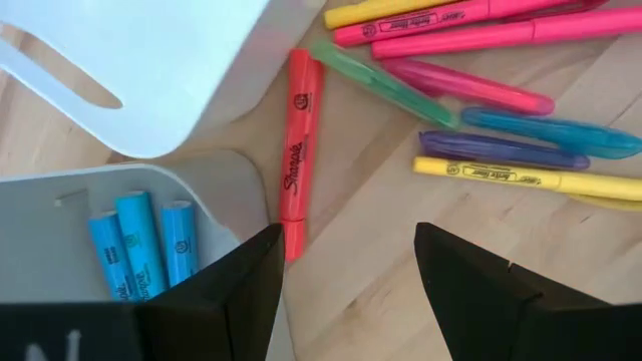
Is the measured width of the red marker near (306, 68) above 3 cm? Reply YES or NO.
NO
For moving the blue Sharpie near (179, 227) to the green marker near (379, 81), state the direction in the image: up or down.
up
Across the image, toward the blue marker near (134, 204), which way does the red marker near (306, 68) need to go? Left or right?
left
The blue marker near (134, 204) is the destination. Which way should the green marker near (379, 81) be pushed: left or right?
left
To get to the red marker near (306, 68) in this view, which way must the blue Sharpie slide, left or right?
right
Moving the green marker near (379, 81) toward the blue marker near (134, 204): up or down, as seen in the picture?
down
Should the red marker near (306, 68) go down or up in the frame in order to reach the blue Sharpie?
down
